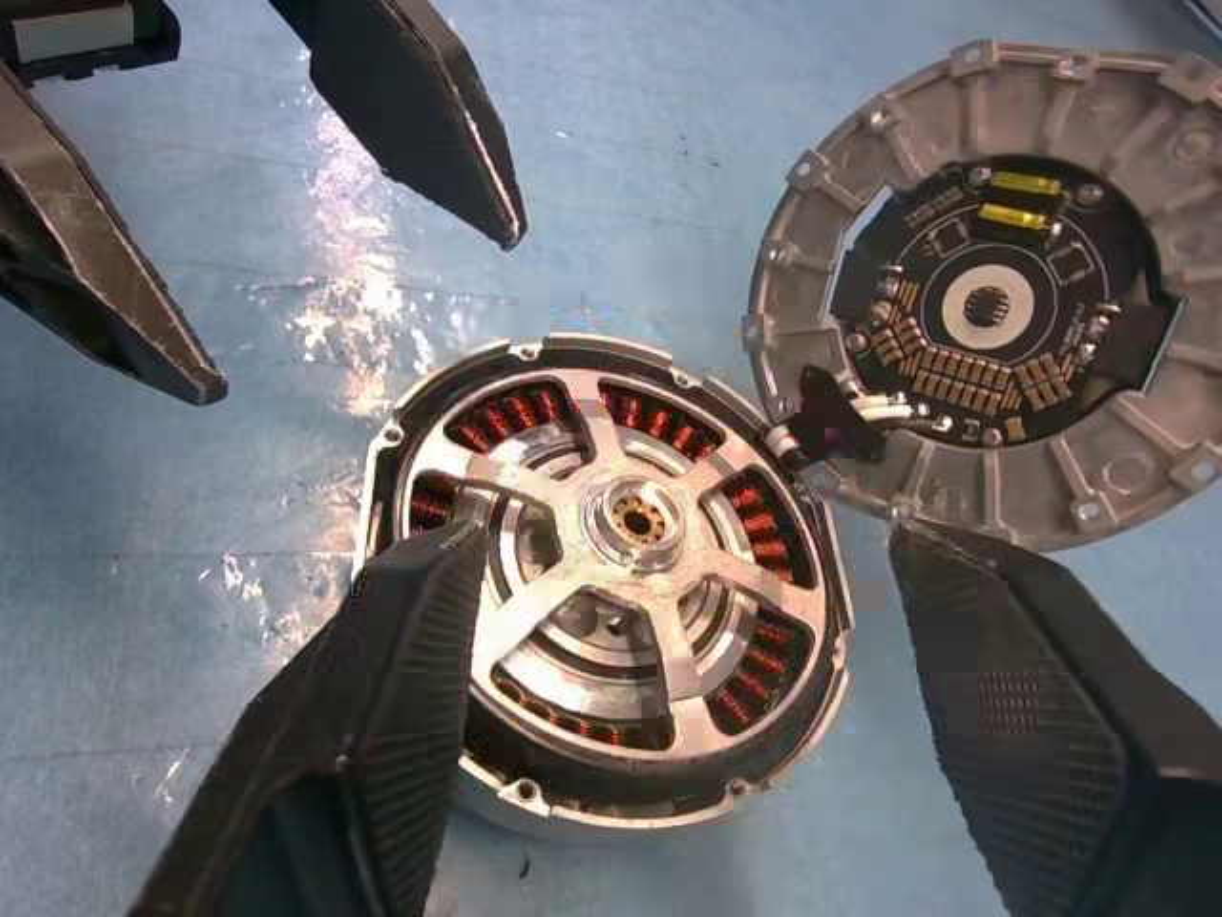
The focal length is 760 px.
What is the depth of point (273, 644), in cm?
14.4
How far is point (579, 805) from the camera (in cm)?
11.8
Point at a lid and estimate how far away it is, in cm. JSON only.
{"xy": [1020, 199], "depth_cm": 13.5}
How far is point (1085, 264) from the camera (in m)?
0.13
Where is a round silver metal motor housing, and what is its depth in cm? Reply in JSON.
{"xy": [663, 629], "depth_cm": 13.2}
